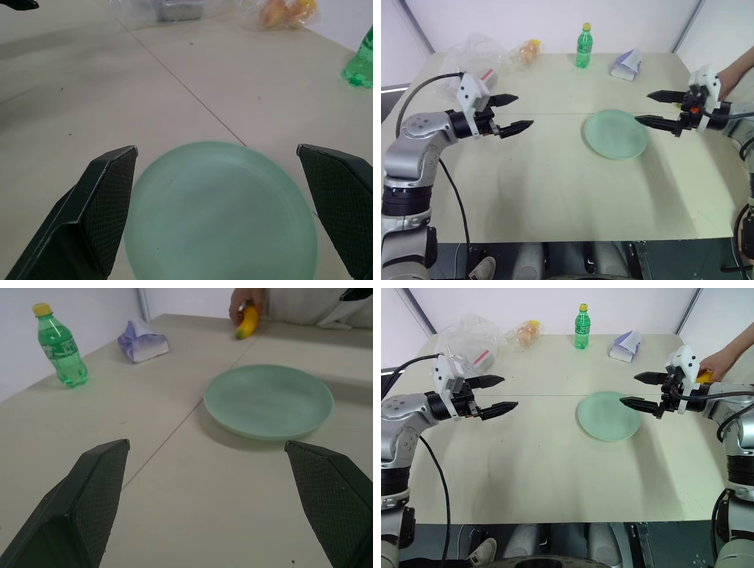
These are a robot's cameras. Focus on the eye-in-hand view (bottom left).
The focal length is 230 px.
Q1. how wide the yellow banana @ (248, 321) is?
A1. The breadth of the yellow banana @ (248, 321) is about 0.046 meters.

